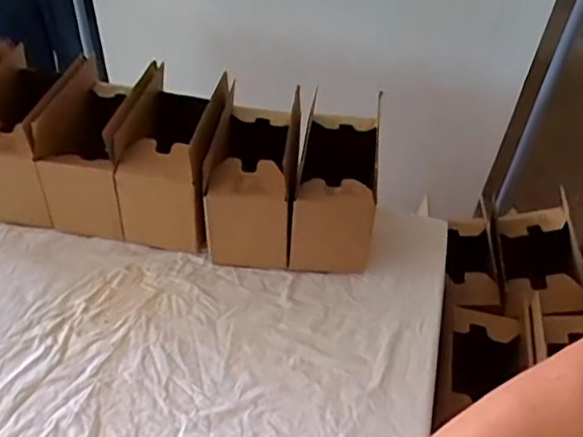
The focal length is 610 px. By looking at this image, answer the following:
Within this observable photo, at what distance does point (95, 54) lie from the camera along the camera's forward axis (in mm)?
1296

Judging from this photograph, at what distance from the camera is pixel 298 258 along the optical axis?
849mm

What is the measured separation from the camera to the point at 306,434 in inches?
27.08

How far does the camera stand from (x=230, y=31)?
4.119ft

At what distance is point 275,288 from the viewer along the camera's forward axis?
0.84 metres

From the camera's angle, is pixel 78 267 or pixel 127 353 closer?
pixel 127 353

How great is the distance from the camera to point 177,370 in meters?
0.74

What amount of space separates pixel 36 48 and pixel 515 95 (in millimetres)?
1167

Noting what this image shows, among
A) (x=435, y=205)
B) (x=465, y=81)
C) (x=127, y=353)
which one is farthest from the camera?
(x=435, y=205)

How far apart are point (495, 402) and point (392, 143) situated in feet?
2.95

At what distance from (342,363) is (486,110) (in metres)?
0.56

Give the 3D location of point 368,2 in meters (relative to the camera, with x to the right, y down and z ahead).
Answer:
(0.109, -0.307, 0.869)

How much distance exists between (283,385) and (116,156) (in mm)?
357

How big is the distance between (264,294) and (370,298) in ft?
0.47

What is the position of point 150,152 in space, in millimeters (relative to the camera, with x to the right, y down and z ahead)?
(-186, -88, 811)

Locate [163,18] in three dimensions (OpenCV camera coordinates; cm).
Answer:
(-27.7, -43.4, 132.9)

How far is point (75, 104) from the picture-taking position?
88.5cm

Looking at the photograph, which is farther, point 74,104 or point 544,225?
point 544,225

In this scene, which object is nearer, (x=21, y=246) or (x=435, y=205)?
(x=21, y=246)

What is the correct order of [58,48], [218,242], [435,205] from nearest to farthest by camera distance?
[218,242] → [435,205] → [58,48]

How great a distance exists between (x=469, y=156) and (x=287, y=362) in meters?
0.64

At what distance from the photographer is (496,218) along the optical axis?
44.10 inches

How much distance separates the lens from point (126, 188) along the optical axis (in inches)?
32.16
